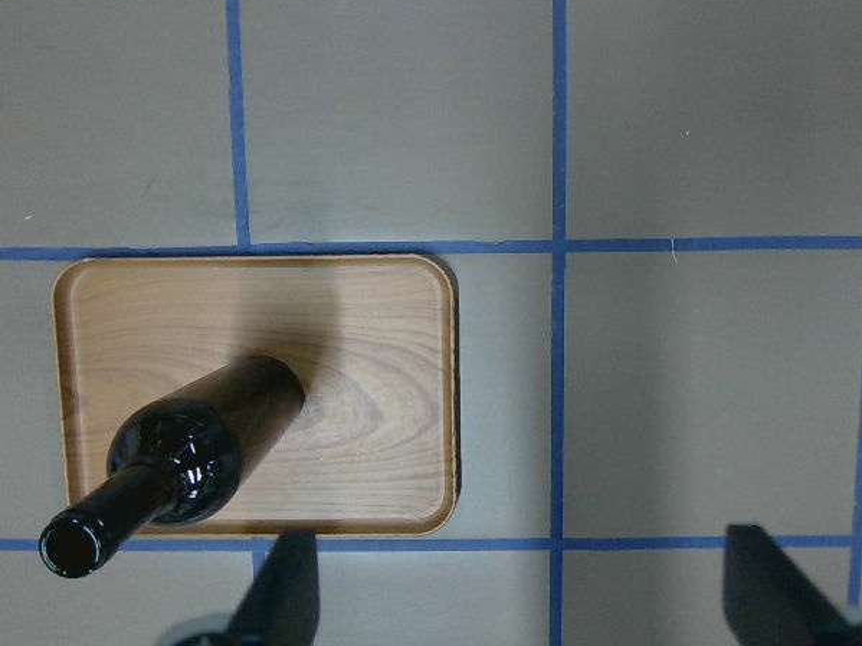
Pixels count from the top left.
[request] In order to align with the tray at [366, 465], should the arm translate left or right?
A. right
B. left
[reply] B.
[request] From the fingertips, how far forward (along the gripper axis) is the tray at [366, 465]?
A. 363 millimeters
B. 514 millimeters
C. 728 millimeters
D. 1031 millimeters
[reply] A.
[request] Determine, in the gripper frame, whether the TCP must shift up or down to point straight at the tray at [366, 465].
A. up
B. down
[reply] B.
